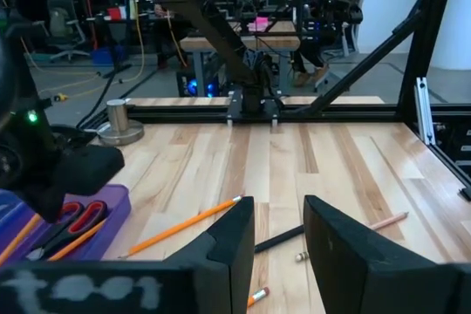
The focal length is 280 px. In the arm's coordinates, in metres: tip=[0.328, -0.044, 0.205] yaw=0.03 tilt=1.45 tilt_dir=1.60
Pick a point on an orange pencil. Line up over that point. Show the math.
Orange pencil: at (68, 247)
Spot straight below the gripper: below the picture
Gap right in the picture ≈ -0.247 m
Gap up in the picture ≈ 0.175 m
Picture right, in the arm's axes = (cos(yaw), sin(yaw)) = (cos(0.03), sin(0.03)) = (1.000, 0.030)
Picture up, in the arm's axes = (-sin(yaw), cos(yaw)) = (-0.030, 1.000)
Move = gap right · picture right + gap up · picture up = -0.247 · (1.000, 0.030) + 0.175 · (-0.030, 1.000) = (-0.252, 0.168) m
Target = tip + move = (0.328, -0.044) + (-0.252, 0.168) = (0.076, 0.124) m
Distance to move = √((-0.252)² + 0.168²) = 0.303 m
Lined up to begin with (within 0.02 m)? 0.303 ≥ 0.02, so no
